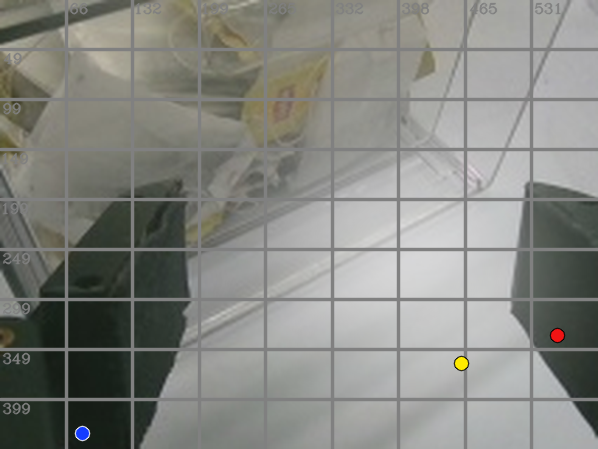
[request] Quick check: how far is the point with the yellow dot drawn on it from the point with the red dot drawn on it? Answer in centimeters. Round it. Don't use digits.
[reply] nine centimetres
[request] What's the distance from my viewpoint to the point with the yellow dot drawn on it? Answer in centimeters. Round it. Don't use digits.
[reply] eighteen centimetres
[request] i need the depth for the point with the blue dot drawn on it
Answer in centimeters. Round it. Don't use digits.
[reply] seven centimetres
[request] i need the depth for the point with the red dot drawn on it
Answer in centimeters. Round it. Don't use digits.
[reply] nine centimetres
